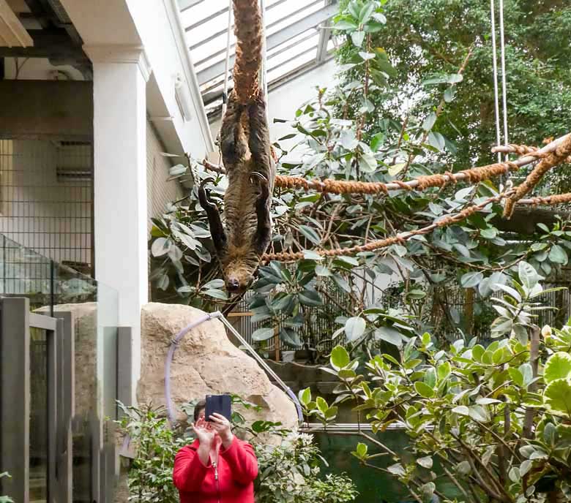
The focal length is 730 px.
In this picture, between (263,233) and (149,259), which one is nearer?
(263,233)

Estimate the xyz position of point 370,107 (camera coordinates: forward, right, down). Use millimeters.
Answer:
(5305, 613, -1043)

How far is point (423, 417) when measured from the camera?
3.16m

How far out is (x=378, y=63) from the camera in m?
4.99

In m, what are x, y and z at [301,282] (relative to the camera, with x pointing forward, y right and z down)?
(4.79, 0.11, 0.20)

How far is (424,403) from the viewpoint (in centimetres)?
316

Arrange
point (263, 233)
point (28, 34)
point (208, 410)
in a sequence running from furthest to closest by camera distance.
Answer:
1. point (28, 34)
2. point (208, 410)
3. point (263, 233)

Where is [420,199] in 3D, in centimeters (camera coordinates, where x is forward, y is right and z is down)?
(527, 97, -38)

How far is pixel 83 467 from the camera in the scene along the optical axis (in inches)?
117

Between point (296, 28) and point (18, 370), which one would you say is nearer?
point (18, 370)

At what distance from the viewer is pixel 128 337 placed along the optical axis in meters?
3.74

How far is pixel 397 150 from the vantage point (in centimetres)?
548

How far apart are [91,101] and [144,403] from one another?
2.09 m

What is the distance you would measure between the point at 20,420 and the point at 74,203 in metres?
3.78

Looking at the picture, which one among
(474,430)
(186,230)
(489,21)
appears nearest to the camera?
(474,430)

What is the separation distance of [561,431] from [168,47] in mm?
3949

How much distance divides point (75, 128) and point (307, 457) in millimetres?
2641

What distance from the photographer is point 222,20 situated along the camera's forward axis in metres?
6.81

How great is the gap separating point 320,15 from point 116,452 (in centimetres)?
629

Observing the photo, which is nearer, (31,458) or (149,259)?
(31,458)

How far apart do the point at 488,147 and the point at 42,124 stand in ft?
16.1

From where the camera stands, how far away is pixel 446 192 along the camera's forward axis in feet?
23.5

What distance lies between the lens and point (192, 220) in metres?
5.80
